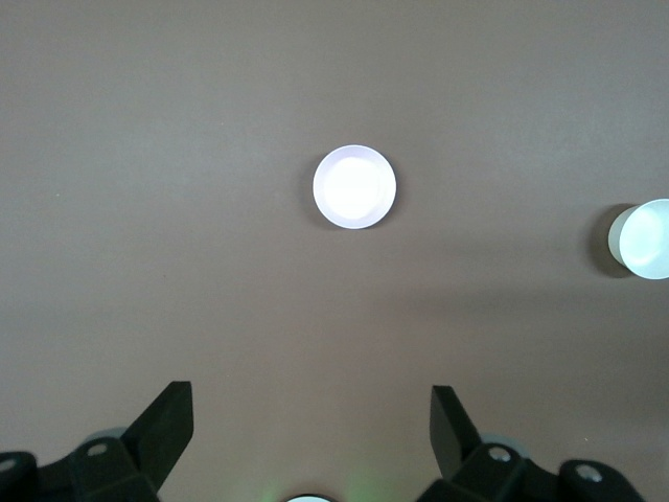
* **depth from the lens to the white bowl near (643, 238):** 23.6 in
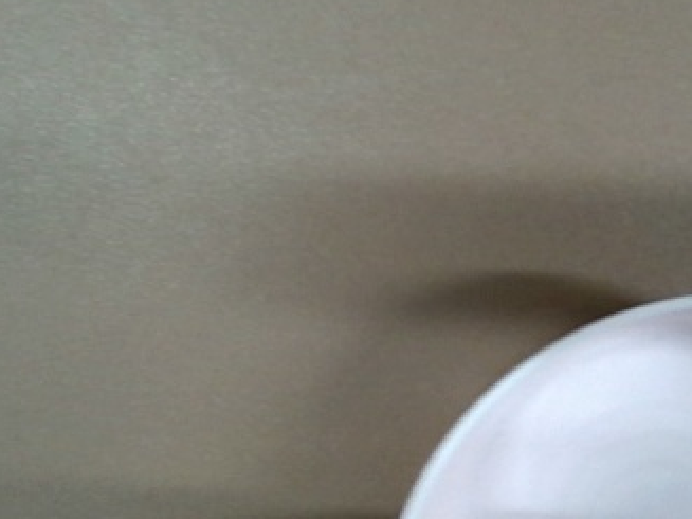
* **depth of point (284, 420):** 7.0 in
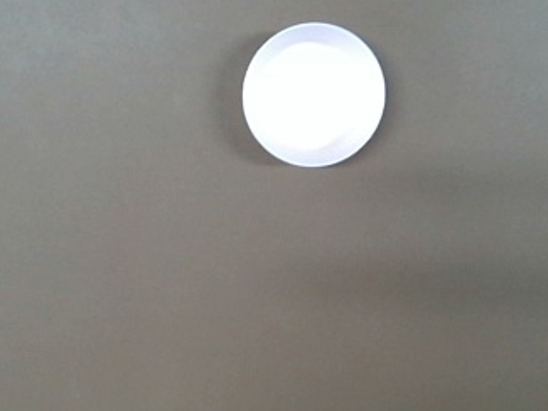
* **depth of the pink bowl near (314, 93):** 23.4 in
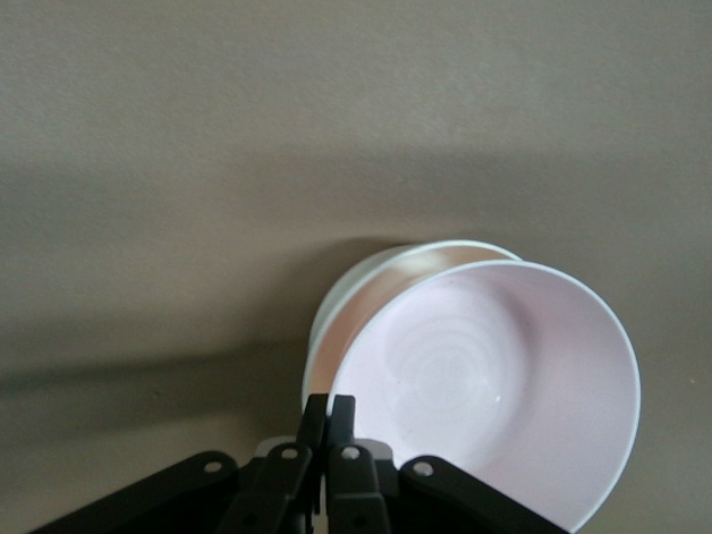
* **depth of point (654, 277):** 10.1 in
